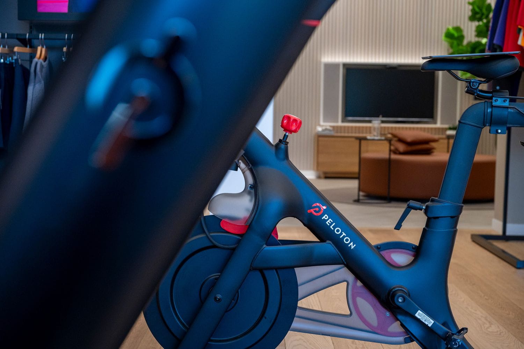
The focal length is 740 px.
What is the longest dimension of the hanging garment at 18,101? Roughly is fine.
around 2 feet

The gray garment at 36,86 to the hanging garment at 18,101, how far? Roughly is fine.
around 1 foot

What's the z-distance of the gray garment at 36,86 from the camera? Roughly is fine.
around 15 feet

